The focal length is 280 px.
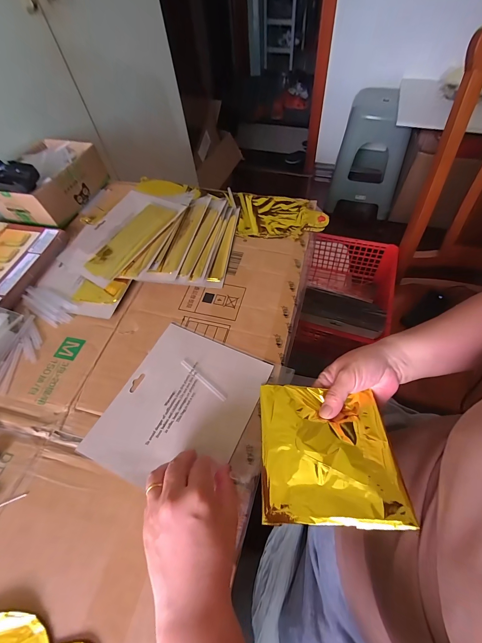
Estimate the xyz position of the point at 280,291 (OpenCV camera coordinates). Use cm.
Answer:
(6.4, -4.5, 44.2)

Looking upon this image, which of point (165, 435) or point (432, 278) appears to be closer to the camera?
point (165, 435)

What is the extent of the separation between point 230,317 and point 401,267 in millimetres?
712

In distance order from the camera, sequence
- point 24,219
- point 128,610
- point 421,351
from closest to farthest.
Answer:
point 128,610 → point 421,351 → point 24,219

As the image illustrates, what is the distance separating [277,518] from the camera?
0.859 ft

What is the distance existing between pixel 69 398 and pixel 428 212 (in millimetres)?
951

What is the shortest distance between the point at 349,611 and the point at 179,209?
0.605 m

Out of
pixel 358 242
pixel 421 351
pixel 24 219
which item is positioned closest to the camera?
pixel 421 351

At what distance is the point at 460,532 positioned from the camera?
0.557 ft

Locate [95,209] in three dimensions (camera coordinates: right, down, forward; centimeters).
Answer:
(-29.2, -22.4, 60.0)

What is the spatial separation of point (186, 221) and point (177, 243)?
0.061 meters

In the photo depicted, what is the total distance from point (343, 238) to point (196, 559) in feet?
2.917

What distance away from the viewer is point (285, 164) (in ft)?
6.987

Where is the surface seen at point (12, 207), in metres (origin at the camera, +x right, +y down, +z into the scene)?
(-0.416, -0.206, 0.551)

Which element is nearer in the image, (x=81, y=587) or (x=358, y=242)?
(x=81, y=587)

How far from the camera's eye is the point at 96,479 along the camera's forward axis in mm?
304

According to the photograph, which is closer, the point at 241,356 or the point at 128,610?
the point at 128,610

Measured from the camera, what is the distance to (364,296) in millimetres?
874

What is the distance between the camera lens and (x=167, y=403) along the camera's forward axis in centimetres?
34.8

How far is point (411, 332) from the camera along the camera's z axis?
330mm

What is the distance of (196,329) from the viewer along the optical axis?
0.409 m

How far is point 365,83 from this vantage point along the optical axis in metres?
1.746
